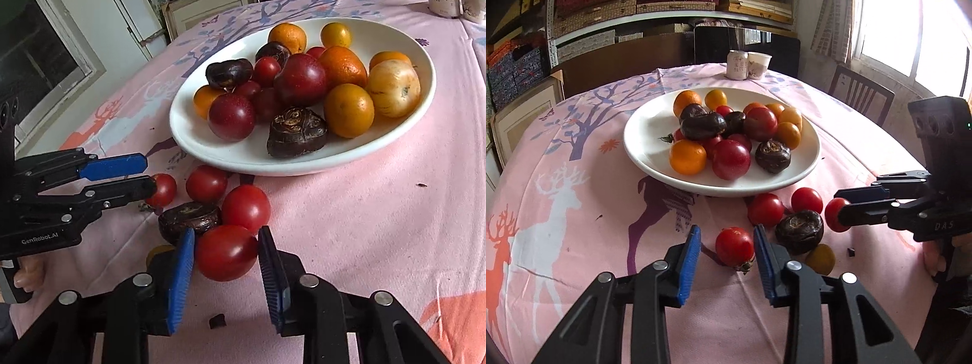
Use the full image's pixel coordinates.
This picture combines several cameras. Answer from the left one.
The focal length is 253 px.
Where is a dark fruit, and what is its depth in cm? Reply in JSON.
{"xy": [189, 218], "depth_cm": 15.2}
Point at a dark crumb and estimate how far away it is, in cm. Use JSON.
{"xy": [217, 320], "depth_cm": 12.4}
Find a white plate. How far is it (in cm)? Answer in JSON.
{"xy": [307, 165], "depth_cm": 13.3}
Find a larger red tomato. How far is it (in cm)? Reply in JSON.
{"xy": [227, 253], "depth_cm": 11.8}
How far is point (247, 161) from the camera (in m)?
0.188
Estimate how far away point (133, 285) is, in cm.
7.5
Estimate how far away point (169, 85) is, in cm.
39.5
